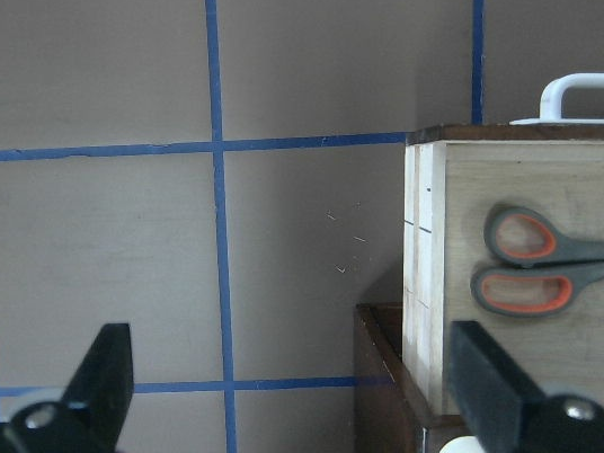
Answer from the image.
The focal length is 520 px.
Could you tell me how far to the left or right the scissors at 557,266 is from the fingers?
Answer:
right 19.9 centimeters
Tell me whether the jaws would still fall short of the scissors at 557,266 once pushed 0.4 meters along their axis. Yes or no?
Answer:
no
